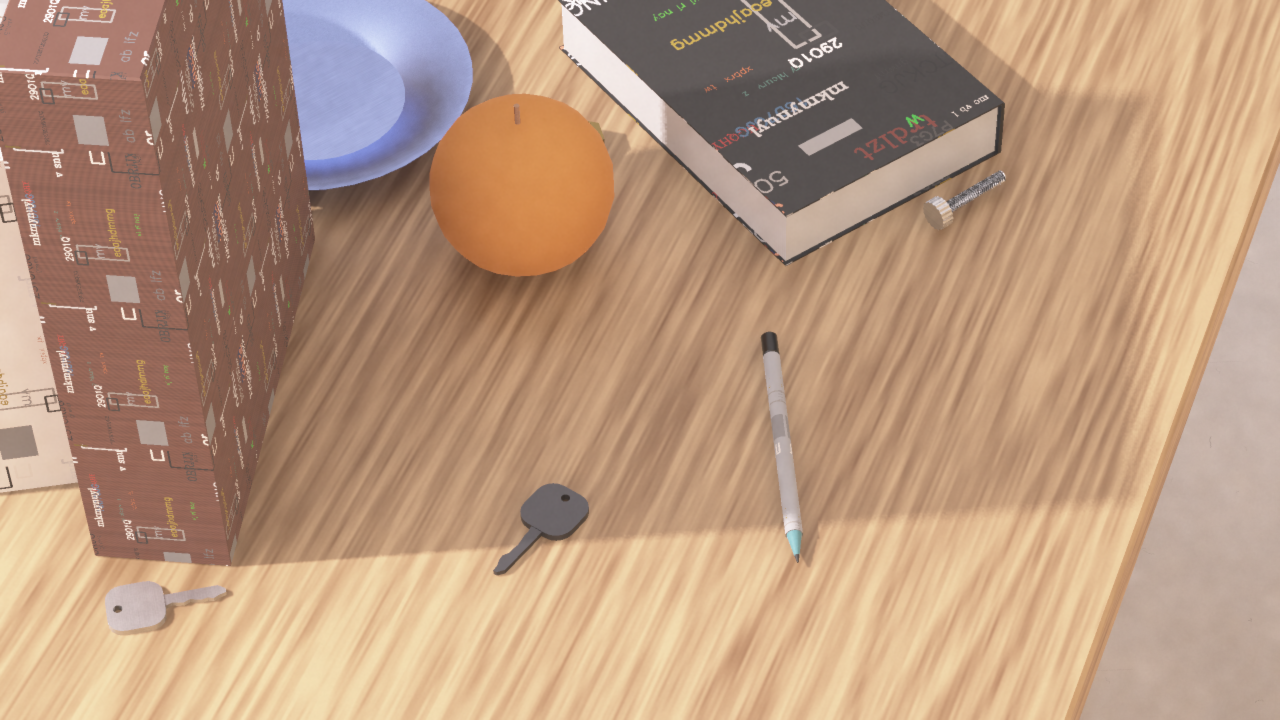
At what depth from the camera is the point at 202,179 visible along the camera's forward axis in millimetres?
1251

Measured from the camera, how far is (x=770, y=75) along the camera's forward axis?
1.501 meters

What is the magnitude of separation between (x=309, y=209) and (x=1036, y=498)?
35.5 centimetres

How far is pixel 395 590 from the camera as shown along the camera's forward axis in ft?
4.396

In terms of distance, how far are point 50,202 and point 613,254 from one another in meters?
0.340

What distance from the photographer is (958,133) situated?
1482 mm

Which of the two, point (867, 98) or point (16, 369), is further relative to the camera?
point (867, 98)

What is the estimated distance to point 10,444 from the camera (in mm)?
1359

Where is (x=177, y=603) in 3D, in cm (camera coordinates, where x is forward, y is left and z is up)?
(133.5, 19.1, -10.1)

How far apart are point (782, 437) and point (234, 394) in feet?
0.768

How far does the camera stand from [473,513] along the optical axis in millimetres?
1367

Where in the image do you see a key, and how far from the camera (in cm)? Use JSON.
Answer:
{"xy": [546, 520], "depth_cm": 135.9}

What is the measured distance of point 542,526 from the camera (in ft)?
4.452

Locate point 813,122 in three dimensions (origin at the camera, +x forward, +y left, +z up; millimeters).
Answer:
(1478, -79, 109)

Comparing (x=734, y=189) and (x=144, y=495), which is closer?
(x=144, y=495)

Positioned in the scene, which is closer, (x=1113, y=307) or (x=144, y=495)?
(x=144, y=495)

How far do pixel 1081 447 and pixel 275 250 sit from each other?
0.357 metres

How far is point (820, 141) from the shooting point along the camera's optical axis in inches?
57.86
